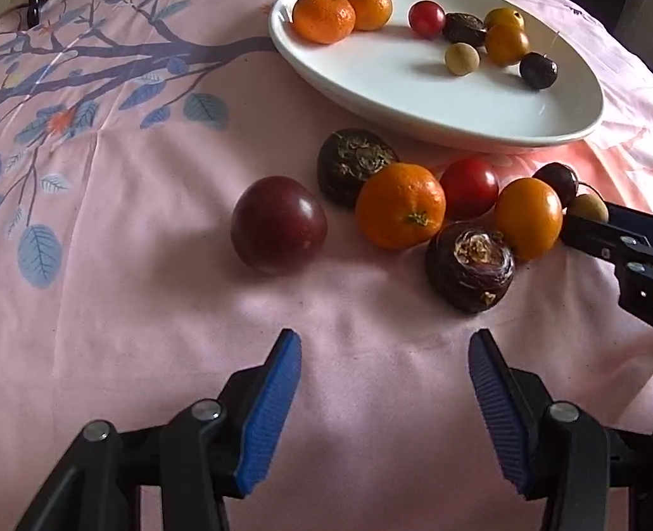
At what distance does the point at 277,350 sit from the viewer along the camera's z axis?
0.370 ft

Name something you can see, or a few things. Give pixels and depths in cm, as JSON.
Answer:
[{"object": "wrinkled dark fruit", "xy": [469, 265], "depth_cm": 15.2}]

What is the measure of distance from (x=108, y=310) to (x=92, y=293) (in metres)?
0.01

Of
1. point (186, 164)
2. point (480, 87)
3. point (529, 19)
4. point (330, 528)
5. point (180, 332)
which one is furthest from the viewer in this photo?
point (529, 19)

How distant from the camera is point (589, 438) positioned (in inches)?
2.36

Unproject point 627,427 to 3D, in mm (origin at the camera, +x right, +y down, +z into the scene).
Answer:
(131, 77, 125)

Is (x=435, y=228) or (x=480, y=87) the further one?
(x=480, y=87)

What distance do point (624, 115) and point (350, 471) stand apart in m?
0.36

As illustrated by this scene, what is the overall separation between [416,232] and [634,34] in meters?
1.76

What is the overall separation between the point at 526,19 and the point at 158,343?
38.5cm

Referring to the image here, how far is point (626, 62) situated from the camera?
12.33 inches

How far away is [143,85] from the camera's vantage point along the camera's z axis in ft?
0.75

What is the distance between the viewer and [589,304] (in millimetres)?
165

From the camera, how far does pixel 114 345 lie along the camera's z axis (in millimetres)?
144

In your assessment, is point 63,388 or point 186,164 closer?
point 63,388

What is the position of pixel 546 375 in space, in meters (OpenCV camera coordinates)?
(0.094, 0.050, 0.146)

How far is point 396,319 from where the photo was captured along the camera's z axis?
158mm

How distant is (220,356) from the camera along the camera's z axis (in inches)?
5.76
